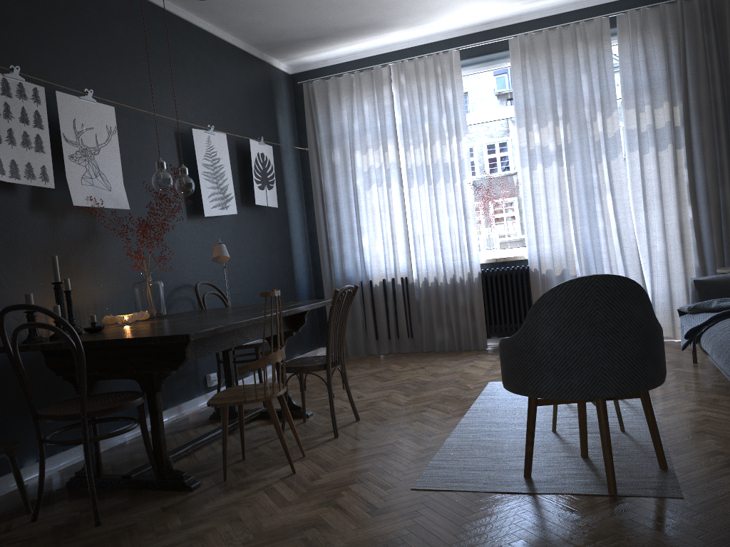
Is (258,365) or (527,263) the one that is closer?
(258,365)

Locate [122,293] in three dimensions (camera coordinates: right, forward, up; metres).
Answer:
(-1.54, 4.00, -0.06)

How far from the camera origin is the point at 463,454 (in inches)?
115

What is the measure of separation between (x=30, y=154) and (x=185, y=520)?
2.09 metres

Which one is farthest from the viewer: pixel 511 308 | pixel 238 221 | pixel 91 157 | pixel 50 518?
pixel 511 308

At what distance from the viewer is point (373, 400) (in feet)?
14.0

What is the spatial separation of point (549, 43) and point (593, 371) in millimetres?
4083

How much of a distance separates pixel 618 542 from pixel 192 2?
4521mm

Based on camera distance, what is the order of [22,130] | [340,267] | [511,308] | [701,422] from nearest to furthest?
[701,422] → [22,130] → [511,308] → [340,267]

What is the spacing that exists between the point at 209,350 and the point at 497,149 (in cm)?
397

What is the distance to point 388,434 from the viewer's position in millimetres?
3412

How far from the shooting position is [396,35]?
5907 millimetres

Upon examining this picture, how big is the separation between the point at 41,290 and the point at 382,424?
202 centimetres

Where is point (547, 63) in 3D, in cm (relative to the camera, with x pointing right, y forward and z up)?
(159, 552, 193)

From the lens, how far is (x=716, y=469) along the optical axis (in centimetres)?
244

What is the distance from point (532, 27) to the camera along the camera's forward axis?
18.7ft

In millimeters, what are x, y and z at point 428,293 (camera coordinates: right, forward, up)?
(610, 6039, -98)

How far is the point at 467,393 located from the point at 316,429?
109 cm

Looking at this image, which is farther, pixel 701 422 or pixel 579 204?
pixel 579 204

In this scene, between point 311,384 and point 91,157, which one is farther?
point 311,384

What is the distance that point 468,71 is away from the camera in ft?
20.1

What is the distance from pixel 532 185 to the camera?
5595mm

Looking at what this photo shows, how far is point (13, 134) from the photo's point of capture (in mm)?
3230
